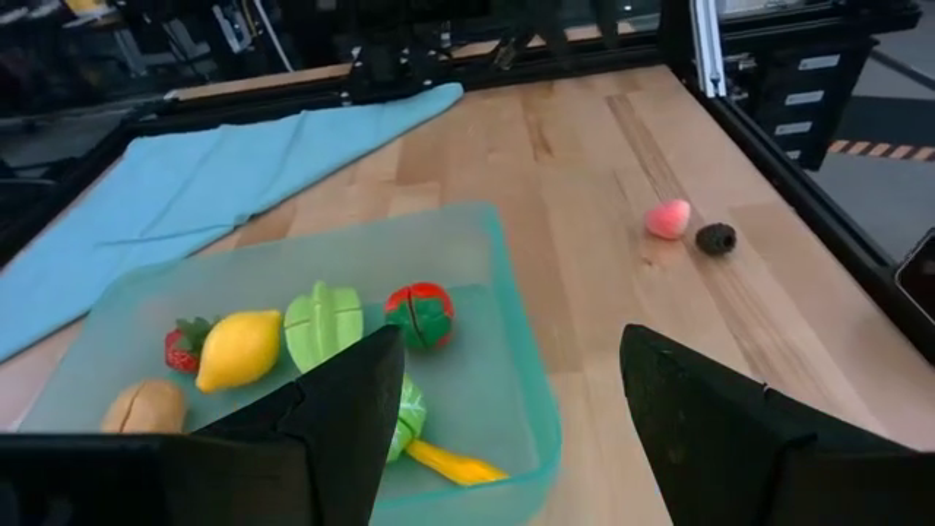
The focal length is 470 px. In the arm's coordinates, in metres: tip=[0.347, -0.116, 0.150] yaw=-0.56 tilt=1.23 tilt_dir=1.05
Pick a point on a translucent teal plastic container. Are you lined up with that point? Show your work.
Translucent teal plastic container: at (519, 367)
Spot straight below the gripper: below the image
Error right in the image ~ 0.002 m
Error up in the image ~ 0.113 m
Image right, in the arm's axes = (cos(yaw), sin(yaw)) = (cos(-0.56), sin(-0.56)) = (0.847, -0.531)
Image up, in the arm's axes = (-sin(yaw), cos(yaw)) = (0.531, 0.847)
Move = error right * image right + error up * image up = 0.002 * (0.847, -0.531) + 0.113 * (0.531, 0.847) = (0.062, 0.095) m
Goal = tip + move = (0.347, -0.116) + (0.062, 0.095) = (0.409, -0.021) m
Distance to move = sqrt(0.062**2 + 0.095**2) = 0.113 m
Lined up (within 0.02 m)? 0.113 >= 0.02, so no
